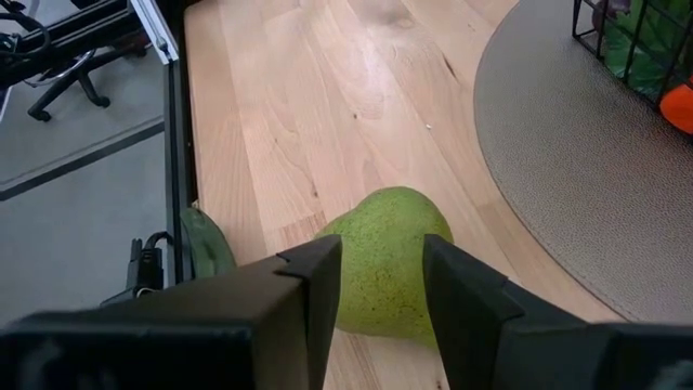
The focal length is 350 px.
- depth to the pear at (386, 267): 149mm
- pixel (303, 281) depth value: 66mm
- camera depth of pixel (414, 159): 259mm
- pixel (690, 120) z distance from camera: 201mm
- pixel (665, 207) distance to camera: 200mm
